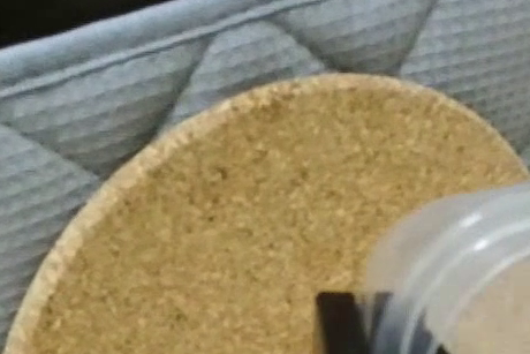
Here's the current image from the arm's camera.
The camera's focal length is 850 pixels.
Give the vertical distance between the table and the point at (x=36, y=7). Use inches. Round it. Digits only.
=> 0
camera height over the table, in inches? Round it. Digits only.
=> 7
